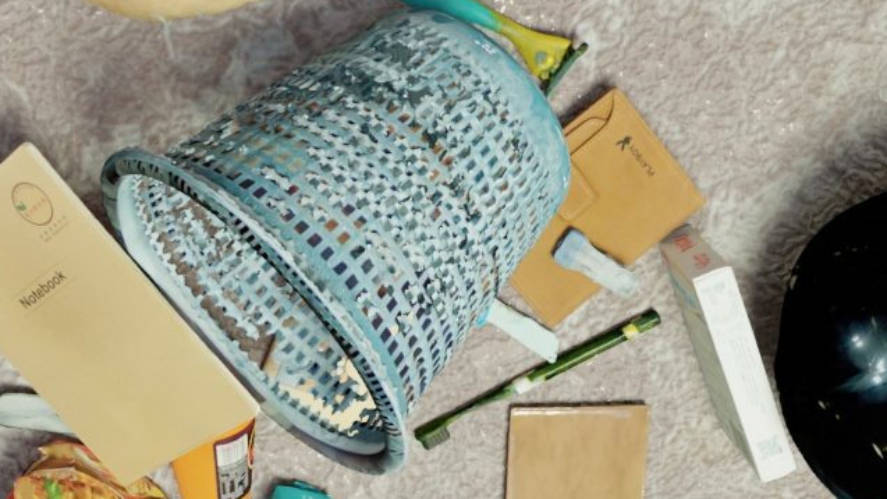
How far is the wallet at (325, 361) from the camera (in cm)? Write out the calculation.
Edges: (282, 303), (389, 428)
Real span: about 11.0 cm
Span in pixels = sqrt((389 - 282)^2 + (428 - 303)^2) = 165 px
Focal length: about 1280 px
Distance from the camera = focal length * real span / span in pixels = 1280 * 11.0 / 165 = 85.3 cm
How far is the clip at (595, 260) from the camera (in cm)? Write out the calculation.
Edges: (558, 241), (637, 289)
Real span: about 5.8 cm
Span in pixels = sqrt((637 - 558)^2 + (289 - 241)^2) = 92 px
Distance from the camera = focal length * real span / span in pixels = 1280 * 5.8 / 92 = 80.7 cm
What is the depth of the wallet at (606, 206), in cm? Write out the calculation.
Edges: (509, 284), (669, 153)
Real span: about 13.3 cm
Span in pixels = sqrt((669 - 509)^2 + (284 - 153)^2) = 207 px
Distance from the camera = focal length * real span / span in pixels = 1280 * 13.3 / 207 = 82.2 cm
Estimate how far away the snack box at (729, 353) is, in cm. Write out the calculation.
Edges: (684, 225), (771, 480)
Real span: about 17.6 cm
Span in pixels = sqrt((771 - 684)^2 + (480 - 225)^2) = 269 px
Distance from the camera = focal length * real span / span in pixels = 1280 * 17.6 / 269 = 83.7 cm
